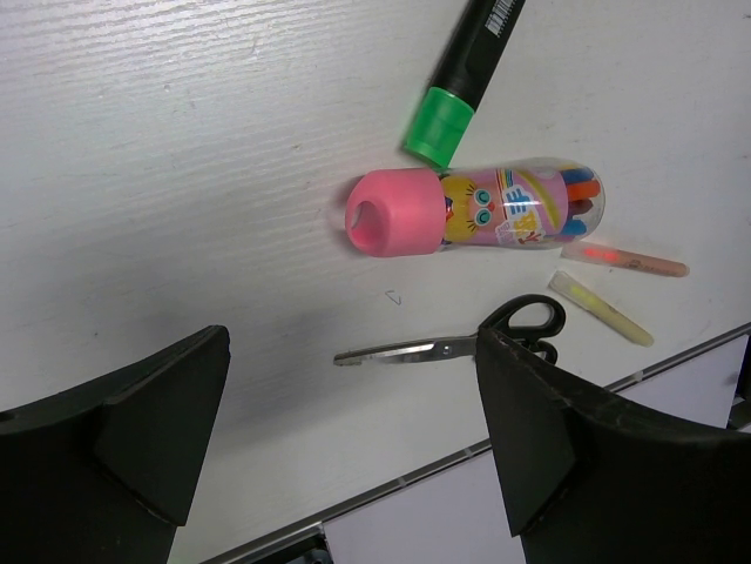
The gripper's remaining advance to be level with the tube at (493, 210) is 8.7 centimeters.
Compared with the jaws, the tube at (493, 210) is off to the right.
